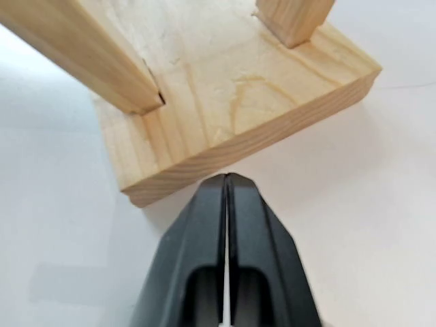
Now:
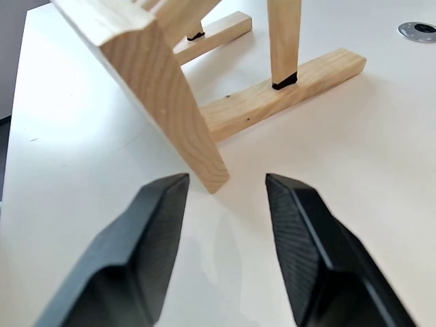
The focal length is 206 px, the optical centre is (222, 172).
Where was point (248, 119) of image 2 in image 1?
moved
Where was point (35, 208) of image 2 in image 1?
out of view
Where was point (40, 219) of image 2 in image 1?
out of view
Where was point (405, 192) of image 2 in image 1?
out of view
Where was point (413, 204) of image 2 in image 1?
out of view
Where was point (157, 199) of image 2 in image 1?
on the gripper
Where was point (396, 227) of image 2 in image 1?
out of view
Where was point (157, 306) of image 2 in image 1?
on the gripper
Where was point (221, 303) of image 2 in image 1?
out of view
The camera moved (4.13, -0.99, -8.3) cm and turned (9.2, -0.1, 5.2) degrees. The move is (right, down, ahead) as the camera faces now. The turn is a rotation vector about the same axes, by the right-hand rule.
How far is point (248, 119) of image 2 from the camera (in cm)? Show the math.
Match in image 1: it moved, so can't triangulate
Estimated depth ≈ 20.9 cm
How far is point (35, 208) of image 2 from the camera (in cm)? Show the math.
Match in image 1: out of view, so can't triangulate
Estimated depth ≈ 19.8 cm
